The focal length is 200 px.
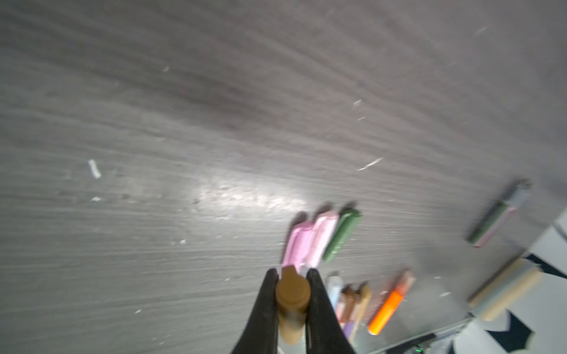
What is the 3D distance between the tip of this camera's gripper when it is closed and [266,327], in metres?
0.039

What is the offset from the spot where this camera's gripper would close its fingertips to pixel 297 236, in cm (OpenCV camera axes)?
(0.7, 0.4, 8.0)

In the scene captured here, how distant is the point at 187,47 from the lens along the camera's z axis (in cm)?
9.7

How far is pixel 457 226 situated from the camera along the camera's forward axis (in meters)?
0.299

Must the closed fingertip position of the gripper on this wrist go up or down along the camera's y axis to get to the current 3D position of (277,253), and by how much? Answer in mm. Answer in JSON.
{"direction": "down", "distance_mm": 23}

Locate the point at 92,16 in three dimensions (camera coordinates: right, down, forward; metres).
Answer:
(-0.082, -0.059, 0.082)

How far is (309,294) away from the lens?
0.227 feet

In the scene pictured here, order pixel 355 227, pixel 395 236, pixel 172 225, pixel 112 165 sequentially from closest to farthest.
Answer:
pixel 112 165
pixel 172 225
pixel 355 227
pixel 395 236

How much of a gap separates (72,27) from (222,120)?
0.220ft

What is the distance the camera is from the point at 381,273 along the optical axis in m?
0.278

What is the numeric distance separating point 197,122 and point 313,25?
0.275 ft

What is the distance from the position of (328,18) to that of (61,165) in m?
0.159

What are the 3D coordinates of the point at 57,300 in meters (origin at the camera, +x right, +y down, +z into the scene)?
(-0.154, 0.081, 0.131)

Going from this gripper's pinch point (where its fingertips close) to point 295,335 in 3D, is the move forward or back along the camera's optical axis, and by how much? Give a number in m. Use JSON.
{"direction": "back", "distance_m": 0.032}

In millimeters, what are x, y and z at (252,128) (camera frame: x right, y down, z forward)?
(-24, -24, 126)

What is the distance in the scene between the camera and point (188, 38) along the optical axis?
0.096m

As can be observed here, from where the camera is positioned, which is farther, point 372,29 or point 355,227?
point 355,227

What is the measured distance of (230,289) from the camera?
18.4 centimetres

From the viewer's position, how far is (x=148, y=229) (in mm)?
131

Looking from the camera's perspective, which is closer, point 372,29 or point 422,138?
point 372,29

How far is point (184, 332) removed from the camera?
0.619ft

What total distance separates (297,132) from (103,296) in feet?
0.580

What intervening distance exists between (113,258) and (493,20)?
0.325 meters

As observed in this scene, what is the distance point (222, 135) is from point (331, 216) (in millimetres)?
111

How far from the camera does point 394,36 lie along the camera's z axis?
0.132m

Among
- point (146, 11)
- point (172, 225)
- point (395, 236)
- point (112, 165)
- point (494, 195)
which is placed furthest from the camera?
point (494, 195)

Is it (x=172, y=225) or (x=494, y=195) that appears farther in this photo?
(x=494, y=195)
